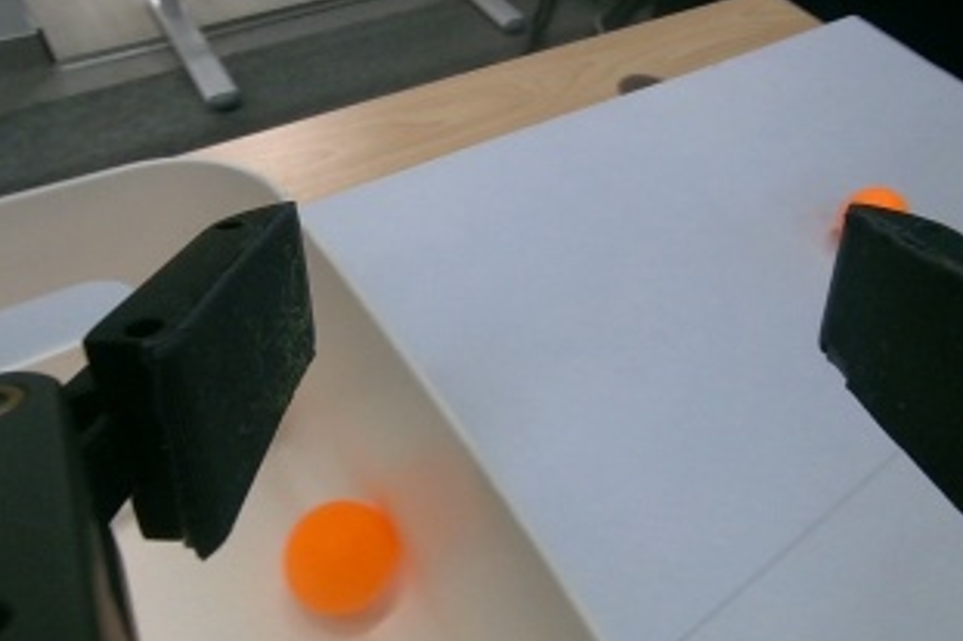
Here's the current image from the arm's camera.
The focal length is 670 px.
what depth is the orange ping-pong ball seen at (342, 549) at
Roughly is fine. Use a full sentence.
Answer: The estimated depth of the orange ping-pong ball seen at (342, 549) from the camera is 25 cm.
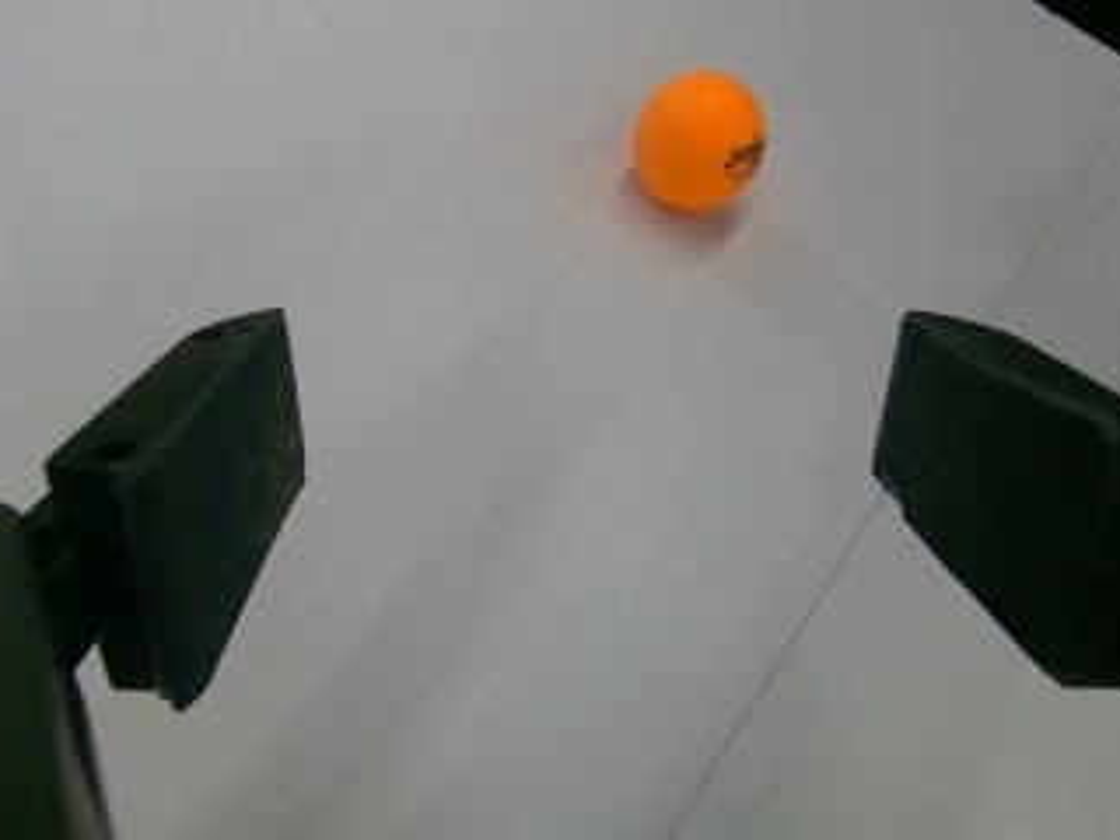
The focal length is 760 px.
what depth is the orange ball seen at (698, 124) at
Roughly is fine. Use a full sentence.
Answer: The estimated depth of the orange ball seen at (698, 124) from the camera is 22 cm.
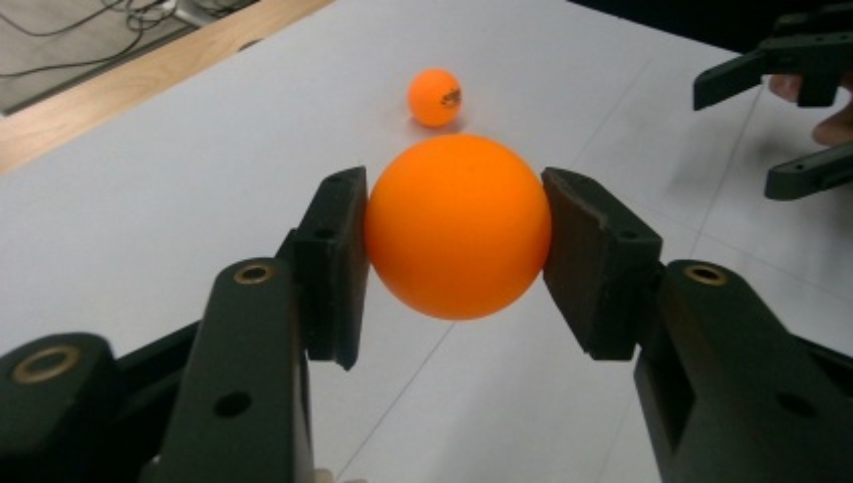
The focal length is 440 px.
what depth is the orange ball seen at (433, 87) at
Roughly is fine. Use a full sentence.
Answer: The estimated depth of the orange ball seen at (433, 87) from the camera is 30 cm.
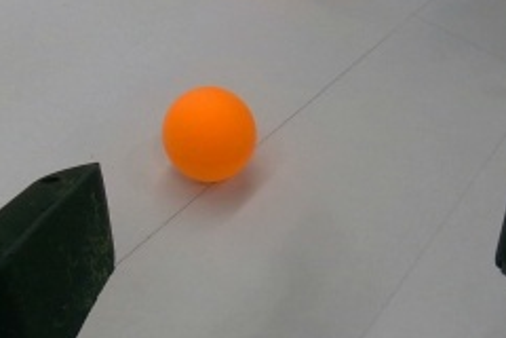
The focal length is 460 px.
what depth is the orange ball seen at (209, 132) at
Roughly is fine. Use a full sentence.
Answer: The estimated depth of the orange ball seen at (209, 132) from the camera is 18 cm.
